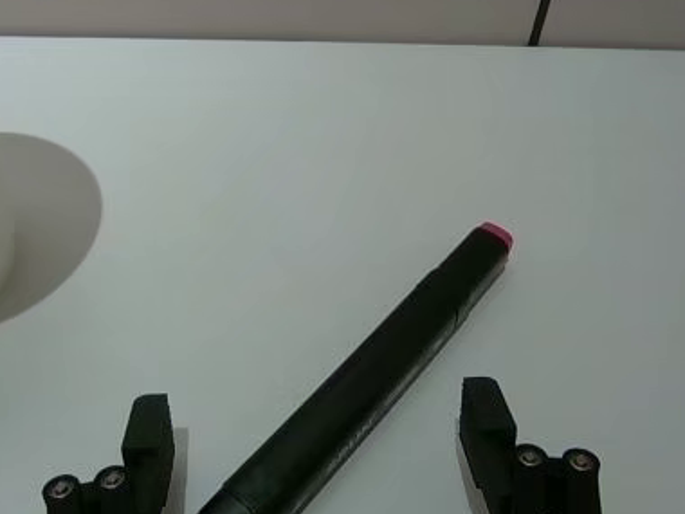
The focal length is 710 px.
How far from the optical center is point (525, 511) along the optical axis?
0.15 m

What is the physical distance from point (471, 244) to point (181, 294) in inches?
3.75

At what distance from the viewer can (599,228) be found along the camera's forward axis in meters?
0.26

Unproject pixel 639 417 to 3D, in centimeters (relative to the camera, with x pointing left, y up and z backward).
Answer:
(-8.7, -4.7, -21.7)

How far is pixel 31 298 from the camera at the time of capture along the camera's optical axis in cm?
22.5

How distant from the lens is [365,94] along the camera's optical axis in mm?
299

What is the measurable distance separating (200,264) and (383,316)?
2.49 inches

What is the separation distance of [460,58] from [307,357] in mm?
170

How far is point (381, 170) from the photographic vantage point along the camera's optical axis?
0.27 meters

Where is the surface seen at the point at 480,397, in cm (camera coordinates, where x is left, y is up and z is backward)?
(-3.2, -3.3, -17.1)

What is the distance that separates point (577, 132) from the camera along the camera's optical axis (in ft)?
0.96

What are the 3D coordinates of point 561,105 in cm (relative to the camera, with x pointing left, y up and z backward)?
(-9.3, 6.5, -30.4)

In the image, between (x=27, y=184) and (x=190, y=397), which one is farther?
(x=27, y=184)

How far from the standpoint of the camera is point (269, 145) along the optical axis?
0.907ft

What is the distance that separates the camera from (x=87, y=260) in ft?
0.77

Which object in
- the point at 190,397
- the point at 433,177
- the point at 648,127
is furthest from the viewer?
the point at 648,127

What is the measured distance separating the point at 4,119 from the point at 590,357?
0.23m

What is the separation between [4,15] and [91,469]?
0.21 meters

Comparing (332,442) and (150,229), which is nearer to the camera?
(332,442)

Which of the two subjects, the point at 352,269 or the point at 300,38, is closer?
the point at 352,269

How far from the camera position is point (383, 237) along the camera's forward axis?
0.828 feet

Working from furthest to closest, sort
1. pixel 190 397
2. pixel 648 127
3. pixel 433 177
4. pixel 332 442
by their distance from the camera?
pixel 648 127 > pixel 433 177 > pixel 190 397 > pixel 332 442

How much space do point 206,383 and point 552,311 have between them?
114 millimetres
